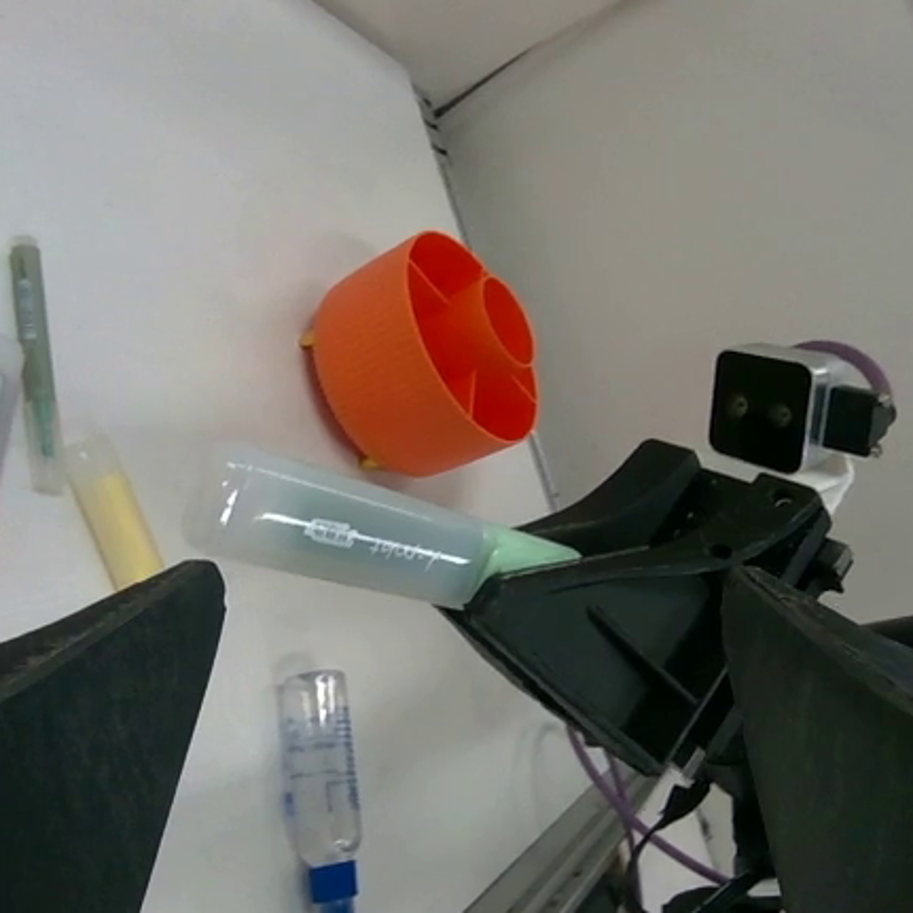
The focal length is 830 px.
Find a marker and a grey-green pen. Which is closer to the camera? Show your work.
Marker: at (369, 532), depth: about 17.8 cm
Grey-green pen: at (37, 359), depth: about 35.7 cm
Comparison: 17.8 < 35.7
Closer to the camera: marker
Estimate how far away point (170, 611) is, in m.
0.127
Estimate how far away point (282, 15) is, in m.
0.651
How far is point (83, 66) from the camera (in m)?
0.446
